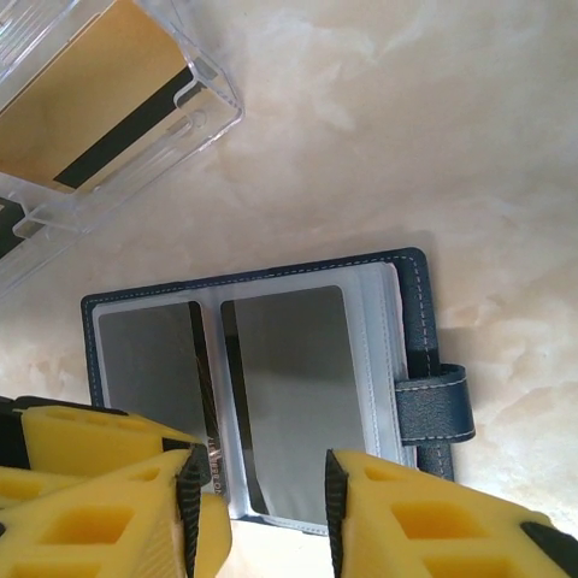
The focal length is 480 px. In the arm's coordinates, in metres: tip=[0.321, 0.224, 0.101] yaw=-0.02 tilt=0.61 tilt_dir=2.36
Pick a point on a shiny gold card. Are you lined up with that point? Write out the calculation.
Shiny gold card: at (74, 101)
Going straight down, the gripper lands at: (362, 388)
Error right in the image: about -0.103 m
Error up in the image: about 0.104 m
Image right, in the arm's axes = (cos(yaw), sin(yaw)) = (cos(-0.02), sin(-0.02)) = (1.000, -0.020)
Image up, in the arm's axes = (-sin(yaw), cos(yaw)) = (0.020, 1.000)
Move = error right * image right + error up * image up = -0.103 * (1.000, -0.020) + 0.104 * (0.020, 1.000) = (-0.101, 0.106) m
Goal = tip + move = (0.321, 0.224) + (-0.101, 0.106) = (0.220, 0.330) m
Distance to move = sqrt((-0.101)^2 + 0.106^2) = 0.146 m
Lined up (within 0.02 m)? 0.146 >= 0.02, so no
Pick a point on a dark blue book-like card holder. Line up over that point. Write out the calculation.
Dark blue book-like card holder: at (284, 363)
Going straight down, the gripper lands at: (362, 388)
Error right in the image: about -0.030 m
Error up in the image: about 0.005 m
Image right, in the arm's axes = (cos(yaw), sin(yaw)) = (cos(-0.02), sin(-0.02)) = (1.000, -0.020)
Image up, in the arm's axes = (-sin(yaw), cos(yaw)) = (0.020, 1.000)
Move = error right * image right + error up * image up = -0.030 * (1.000, -0.020) + 0.005 * (0.020, 1.000) = (-0.030, 0.006) m
Goal = tip + move = (0.321, 0.224) + (-0.030, 0.006) = (0.291, 0.230) m
Distance to move = sqrt((-0.030)^2 + 0.006^2) = 0.031 m
Lined up to begin with (within 0.02 m)? 0.031 >= 0.02, so no
